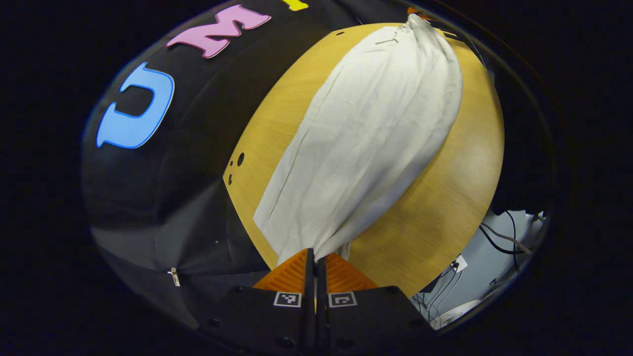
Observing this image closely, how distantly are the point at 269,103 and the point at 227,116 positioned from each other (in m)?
0.173

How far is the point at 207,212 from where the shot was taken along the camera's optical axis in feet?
1.870

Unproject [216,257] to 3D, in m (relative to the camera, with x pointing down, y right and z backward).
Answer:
(0.371, -0.425, -0.505)

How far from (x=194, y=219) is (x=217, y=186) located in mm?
210

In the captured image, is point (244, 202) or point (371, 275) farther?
point (244, 202)

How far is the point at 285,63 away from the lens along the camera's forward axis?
496 mm

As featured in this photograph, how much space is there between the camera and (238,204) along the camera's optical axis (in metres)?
0.456

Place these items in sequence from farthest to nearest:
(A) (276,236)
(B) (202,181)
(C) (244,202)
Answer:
1. (B) (202,181)
2. (C) (244,202)
3. (A) (276,236)

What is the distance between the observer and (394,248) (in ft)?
0.521

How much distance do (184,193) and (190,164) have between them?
0.495 feet

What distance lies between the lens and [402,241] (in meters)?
0.156

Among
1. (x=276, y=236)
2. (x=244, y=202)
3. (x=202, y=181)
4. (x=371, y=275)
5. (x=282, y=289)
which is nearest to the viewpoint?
(x=282, y=289)

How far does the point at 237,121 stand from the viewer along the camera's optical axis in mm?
547

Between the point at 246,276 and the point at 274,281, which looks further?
the point at 246,276

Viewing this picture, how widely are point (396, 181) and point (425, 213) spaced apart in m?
0.056

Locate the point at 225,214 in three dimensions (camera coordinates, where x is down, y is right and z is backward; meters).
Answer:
(0.175, -0.420, -0.632)

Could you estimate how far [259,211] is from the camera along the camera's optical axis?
0.362 metres

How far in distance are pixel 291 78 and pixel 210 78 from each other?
0.995 feet

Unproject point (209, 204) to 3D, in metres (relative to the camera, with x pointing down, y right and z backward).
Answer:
(0.122, -0.477, -0.586)

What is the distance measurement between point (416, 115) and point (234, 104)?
0.590 meters

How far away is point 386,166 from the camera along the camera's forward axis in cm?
17.9

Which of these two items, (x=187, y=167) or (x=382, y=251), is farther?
(x=187, y=167)

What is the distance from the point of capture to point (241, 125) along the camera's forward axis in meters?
0.581
